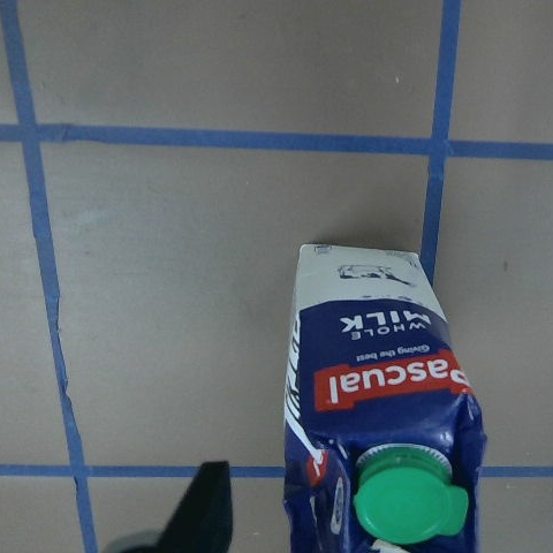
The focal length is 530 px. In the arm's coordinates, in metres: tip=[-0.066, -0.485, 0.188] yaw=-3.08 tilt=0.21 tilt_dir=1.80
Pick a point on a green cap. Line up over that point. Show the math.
Green cap: at (408, 504)
Spot straight below the gripper: (390, 468)
Offset right in the picture ≈ 0.005 m
Offset up in the picture ≈ -0.012 m
Picture right, in the arm's axes = (cos(yaw), sin(yaw)) = (cos(-3.08), sin(-3.08)) = (-0.998, -0.062)
Picture up, in the arm's axes = (-sin(yaw), cos(yaw)) = (0.062, -0.998)
Move = offset right · picture right + offset up · picture up = 0.005 · (-0.998, -0.062) + (-0.012) · (0.062, -0.998) = (-0.006, 0.012) m
Target = tip + move = (-0.066, -0.485) + (-0.006, 0.012) = (-0.072, -0.473) m
Distance to move = √((-0.006)² + 0.012²) = 0.013 m
Lined up already (within 0.02 m)? 0.013 < 0.02, so yes
